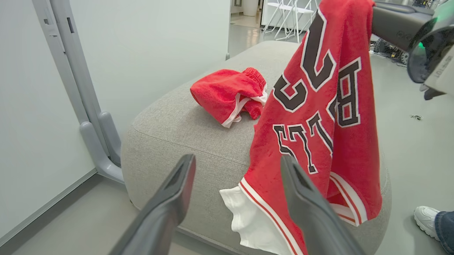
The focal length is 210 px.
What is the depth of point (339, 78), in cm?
20.3
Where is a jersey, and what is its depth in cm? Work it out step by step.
Pixel: (323, 130)
Edges: (266, 101), (379, 159)
Size in the image = sqrt((379 - 266)^2 + (159 - 101)^2) = 127 px
Actual size: about 14.2 cm
Distance from the camera = focal length * actual size / size in the image = 210 * 14.2 / 127 = 23.5 cm
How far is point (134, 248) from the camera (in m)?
0.061
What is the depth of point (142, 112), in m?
0.484
